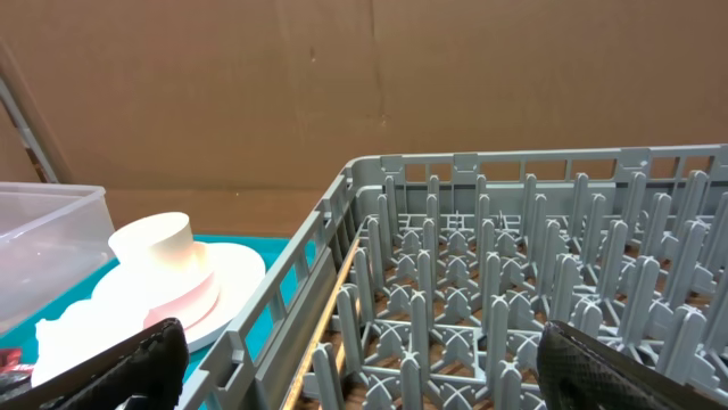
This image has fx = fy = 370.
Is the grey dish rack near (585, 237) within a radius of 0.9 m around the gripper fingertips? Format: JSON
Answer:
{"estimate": true}
